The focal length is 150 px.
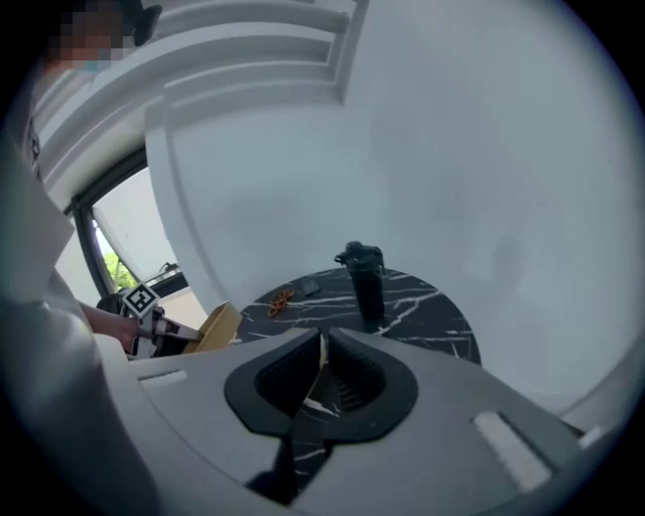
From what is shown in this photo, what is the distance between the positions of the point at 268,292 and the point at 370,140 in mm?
910

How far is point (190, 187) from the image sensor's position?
0.502 meters

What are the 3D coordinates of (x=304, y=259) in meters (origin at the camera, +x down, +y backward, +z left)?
(0.024, -0.785, 0.100)

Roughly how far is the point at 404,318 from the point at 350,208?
63.7cm

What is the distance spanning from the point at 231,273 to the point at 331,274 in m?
0.476

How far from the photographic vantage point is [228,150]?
1.739ft

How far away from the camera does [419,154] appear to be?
464 mm

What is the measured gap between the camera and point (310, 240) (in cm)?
77.5

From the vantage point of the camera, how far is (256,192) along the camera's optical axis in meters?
0.626

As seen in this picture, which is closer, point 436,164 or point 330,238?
point 436,164

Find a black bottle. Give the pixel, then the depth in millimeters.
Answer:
(365, 277), 348 millimeters

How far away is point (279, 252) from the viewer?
0.725 metres

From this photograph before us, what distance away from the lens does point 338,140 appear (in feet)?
2.327

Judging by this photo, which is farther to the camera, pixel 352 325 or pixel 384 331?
pixel 352 325

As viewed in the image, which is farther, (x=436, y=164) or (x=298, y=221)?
(x=298, y=221)

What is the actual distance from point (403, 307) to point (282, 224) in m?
0.604

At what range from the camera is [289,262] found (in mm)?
757

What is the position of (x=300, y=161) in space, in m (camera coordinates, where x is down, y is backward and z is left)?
(-0.454, -0.668, 0.113)

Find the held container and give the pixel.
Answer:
(218,326)
